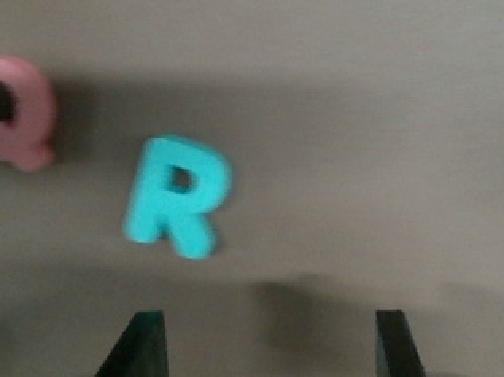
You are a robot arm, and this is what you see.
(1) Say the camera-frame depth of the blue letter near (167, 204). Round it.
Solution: 0.18 m
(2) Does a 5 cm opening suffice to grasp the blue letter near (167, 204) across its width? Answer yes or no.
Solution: yes
